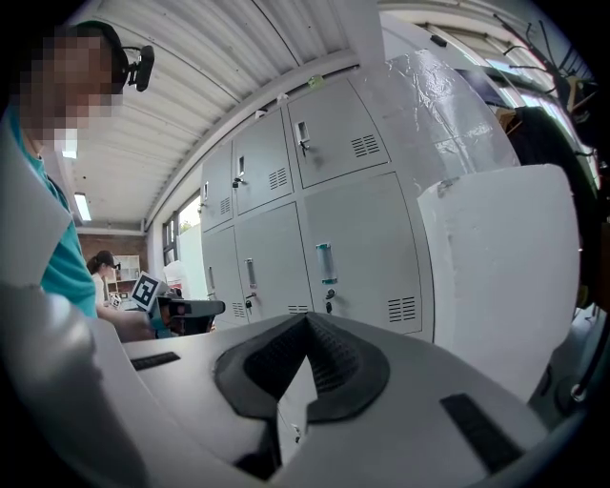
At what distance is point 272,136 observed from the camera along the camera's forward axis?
48.0cm

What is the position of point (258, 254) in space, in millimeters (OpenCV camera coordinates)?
(-169, 44, 486)

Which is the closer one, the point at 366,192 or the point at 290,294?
the point at 366,192

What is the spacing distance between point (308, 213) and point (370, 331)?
0.365 meters

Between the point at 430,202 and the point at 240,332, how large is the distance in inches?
13.28

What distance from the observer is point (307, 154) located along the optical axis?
1.371 ft

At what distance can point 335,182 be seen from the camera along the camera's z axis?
379 millimetres

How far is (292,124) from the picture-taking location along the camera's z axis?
44.4 centimetres

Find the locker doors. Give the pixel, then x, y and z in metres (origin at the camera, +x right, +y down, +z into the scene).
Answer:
(353,249), at (0.117, 0.018, 0.359)

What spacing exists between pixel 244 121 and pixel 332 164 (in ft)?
5.065

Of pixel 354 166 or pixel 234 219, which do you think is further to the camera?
pixel 234 219

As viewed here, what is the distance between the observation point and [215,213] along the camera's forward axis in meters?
0.606

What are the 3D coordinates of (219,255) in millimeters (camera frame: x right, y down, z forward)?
(-392, 61, 585)

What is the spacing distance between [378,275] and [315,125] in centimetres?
50.6

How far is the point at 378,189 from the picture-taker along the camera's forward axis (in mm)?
333

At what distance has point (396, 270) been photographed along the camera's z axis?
0.314 meters

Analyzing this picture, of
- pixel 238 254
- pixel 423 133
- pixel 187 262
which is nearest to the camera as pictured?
pixel 423 133

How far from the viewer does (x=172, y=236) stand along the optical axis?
246.9 centimetres
